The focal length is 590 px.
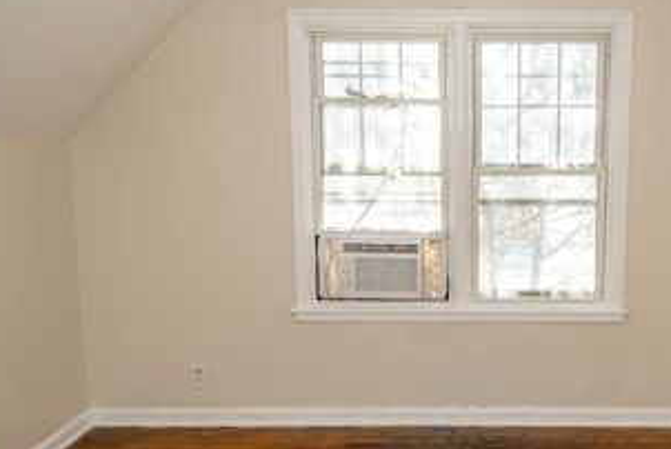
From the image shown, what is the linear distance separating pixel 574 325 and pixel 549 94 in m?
1.23

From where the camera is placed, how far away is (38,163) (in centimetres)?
318

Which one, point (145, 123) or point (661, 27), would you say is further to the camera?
point (145, 123)

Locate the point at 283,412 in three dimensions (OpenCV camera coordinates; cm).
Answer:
(-24, 101, 331)

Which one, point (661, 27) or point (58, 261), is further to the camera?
point (58, 261)

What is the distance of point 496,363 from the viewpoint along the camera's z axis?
305cm

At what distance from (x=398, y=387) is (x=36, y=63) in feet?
7.13

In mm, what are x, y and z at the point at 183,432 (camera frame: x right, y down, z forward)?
(-750, 1100, 3373)

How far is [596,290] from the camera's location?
9.70ft

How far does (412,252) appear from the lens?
3.13m

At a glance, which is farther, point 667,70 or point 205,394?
point 205,394

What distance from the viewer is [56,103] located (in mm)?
2989

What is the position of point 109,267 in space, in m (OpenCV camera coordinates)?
(-1.11, 0.23, 3.43)

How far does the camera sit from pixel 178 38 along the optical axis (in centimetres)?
321

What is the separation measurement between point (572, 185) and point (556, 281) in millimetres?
526

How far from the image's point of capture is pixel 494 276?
10.2 feet

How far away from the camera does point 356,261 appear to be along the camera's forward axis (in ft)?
10.5

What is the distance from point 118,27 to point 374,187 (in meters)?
1.33

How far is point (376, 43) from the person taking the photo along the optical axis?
122 inches

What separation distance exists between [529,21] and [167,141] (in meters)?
1.93

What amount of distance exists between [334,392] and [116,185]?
5.08ft
